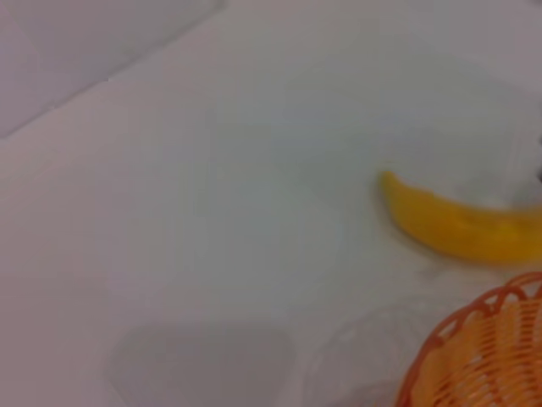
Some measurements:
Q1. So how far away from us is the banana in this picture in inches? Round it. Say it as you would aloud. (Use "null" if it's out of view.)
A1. fifteen inches

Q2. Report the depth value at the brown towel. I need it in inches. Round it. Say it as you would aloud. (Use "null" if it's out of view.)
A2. null

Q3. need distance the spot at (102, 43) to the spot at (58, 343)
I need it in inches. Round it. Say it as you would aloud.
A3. eleven inches

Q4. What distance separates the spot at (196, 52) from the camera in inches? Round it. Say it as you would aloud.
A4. twenty-two inches

